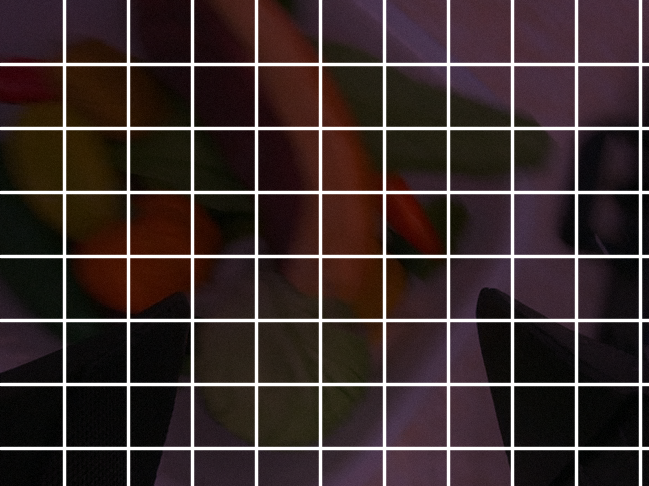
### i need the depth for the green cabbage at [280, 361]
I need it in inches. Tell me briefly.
The depth is 9.3 inches.

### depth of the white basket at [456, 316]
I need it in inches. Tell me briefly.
That's 10.1 inches.

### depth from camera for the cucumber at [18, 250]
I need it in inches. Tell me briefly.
I'd estimate 10.4 inches.

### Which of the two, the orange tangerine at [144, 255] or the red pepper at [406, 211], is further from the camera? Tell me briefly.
The red pepper, by depth.

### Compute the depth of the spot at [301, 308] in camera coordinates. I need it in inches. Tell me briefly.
It's 9.8 inches away.

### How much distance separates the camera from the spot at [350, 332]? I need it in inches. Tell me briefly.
It's 10.2 inches away.

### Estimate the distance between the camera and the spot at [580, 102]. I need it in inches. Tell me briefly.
It's about 18.2 inches away.

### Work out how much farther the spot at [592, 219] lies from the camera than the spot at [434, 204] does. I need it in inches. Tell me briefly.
Depth difference is 3.3 inches.

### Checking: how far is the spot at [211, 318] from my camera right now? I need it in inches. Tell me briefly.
Roughly 9.8 inches from the viewpoint.

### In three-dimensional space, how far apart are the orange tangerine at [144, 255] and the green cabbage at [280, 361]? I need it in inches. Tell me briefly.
Looks like 3.6 inches.

